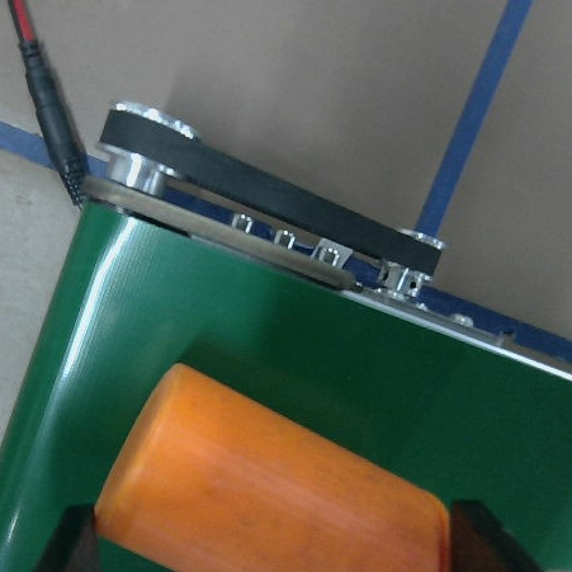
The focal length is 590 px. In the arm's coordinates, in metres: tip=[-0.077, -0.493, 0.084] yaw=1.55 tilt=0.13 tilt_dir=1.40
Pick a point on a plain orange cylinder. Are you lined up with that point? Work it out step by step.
Plain orange cylinder: at (223, 491)
Going straight down, the gripper lands at: (268, 517)
Gap right in the image ~ -0.014 m
Gap up in the image ~ 0.018 m
Image right, in the arm's axes = (cos(yaw), sin(yaw)) = (cos(1.55), sin(1.55)) = (0.021, 1.000)
Image up, in the arm's axes = (-sin(yaw), cos(yaw)) = (-1.000, 0.021)
Move = gap right * image right + gap up * image up = -0.014 * (0.021, 1.000) + 0.018 * (-1.000, 0.021) = (-0.018, -0.014) m
Target = tip + move = (-0.077, -0.493) + (-0.018, -0.014) = (-0.095, -0.507) m
Distance to move = sqrt((-0.018)**2 + (-0.014)**2) = 0.023 m
Lined up (within 0.02 m)? 0.023 >= 0.02, so no
